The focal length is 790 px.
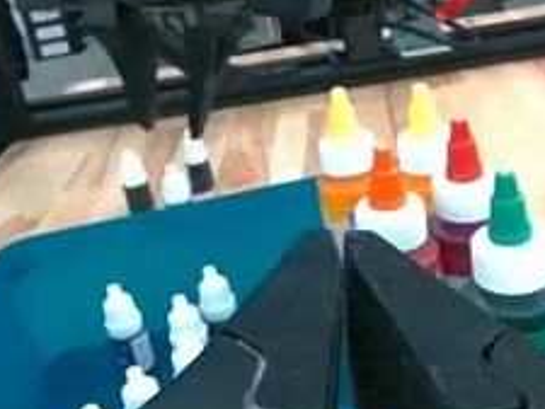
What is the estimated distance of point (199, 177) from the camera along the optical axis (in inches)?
23.66

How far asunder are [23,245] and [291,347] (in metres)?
0.365

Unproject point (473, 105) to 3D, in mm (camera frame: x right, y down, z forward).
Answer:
(170, -85, 661)

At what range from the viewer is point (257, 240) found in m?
0.414

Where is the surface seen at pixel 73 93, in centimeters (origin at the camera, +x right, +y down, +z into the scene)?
(-20.8, -11.8, 82.0)

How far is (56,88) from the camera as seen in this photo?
826 millimetres

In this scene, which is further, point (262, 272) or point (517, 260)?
point (262, 272)

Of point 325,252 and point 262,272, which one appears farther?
point 262,272

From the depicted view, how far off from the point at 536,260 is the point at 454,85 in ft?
1.577

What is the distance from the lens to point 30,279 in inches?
16.47

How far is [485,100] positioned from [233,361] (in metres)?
0.628

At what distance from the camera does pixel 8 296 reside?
0.410 metres

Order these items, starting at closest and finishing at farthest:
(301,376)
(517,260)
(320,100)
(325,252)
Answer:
(301,376) → (325,252) → (517,260) → (320,100)

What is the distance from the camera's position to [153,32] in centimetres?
46.1

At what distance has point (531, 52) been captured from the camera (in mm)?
740

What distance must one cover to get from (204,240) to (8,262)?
4.02 inches

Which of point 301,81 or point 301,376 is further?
point 301,81

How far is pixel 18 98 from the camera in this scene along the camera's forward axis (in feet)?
2.568

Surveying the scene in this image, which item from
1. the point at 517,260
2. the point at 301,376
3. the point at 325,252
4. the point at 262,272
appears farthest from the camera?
the point at 262,272

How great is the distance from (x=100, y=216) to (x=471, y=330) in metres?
0.540

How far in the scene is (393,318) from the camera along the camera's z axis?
0.081 metres

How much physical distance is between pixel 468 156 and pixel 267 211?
0.132m

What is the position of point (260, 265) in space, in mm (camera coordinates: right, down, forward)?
(-6, 31, 417)
